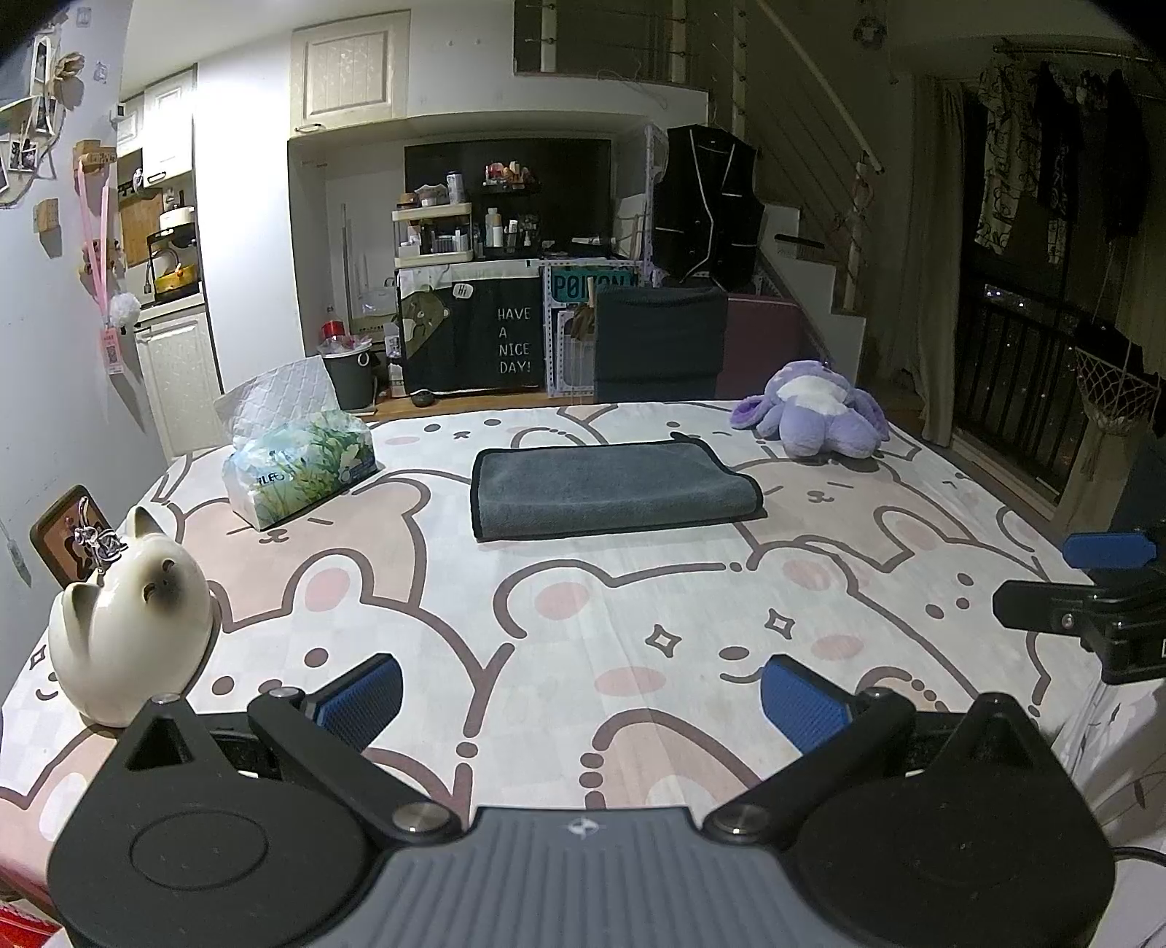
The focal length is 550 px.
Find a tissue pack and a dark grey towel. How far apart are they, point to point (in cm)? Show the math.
Tissue pack: at (301, 462), depth ≈ 53.7 cm
Dark grey towel: at (654, 485), depth ≈ 59.5 cm
Offset in the image plane ≈ 38.6 cm
Depth offset = 59.5 - 53.7 = 5.8 cm
Distance = √(offset in the image plane² + depth offset²) = √(38.6² + 5.8²) = 39.0 cm
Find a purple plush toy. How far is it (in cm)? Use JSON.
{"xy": [807, 406], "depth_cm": 68.9}
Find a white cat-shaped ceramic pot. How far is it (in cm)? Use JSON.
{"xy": [127, 639], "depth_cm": 28.4}
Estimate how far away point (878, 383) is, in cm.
289.4
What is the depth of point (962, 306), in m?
2.43
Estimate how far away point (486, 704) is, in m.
0.36
